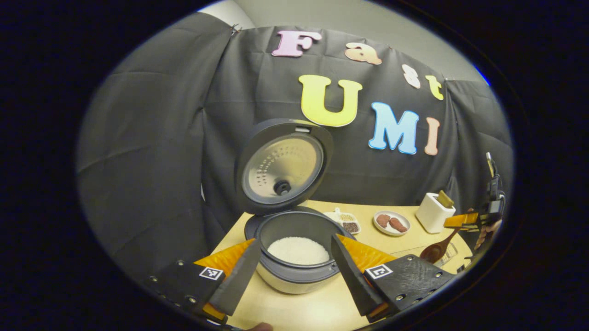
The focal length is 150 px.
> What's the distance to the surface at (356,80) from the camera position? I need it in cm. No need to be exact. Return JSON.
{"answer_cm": 64}
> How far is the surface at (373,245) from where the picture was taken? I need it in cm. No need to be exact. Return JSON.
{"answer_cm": 45}
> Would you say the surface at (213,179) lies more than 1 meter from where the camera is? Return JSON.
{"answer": false}
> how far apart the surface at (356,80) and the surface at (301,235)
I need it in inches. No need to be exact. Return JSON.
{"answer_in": 35}
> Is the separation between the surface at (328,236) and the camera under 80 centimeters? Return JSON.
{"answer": true}
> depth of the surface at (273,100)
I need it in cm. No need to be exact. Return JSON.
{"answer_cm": 68}
